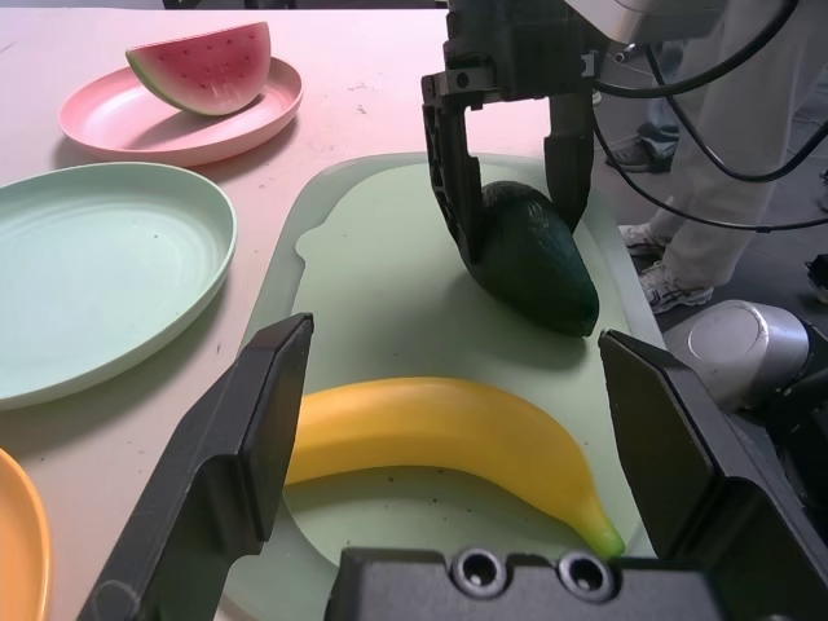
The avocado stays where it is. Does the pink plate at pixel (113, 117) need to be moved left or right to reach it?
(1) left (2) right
(2) right
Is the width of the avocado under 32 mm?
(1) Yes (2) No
(2) No
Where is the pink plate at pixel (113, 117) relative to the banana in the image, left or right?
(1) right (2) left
(2) left
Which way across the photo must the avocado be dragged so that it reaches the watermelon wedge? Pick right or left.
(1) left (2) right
(1) left
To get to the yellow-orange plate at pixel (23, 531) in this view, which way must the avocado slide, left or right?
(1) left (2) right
(1) left
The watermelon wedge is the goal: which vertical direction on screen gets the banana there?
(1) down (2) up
(2) up
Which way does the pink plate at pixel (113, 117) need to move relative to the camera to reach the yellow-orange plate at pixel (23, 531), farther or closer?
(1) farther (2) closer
(2) closer
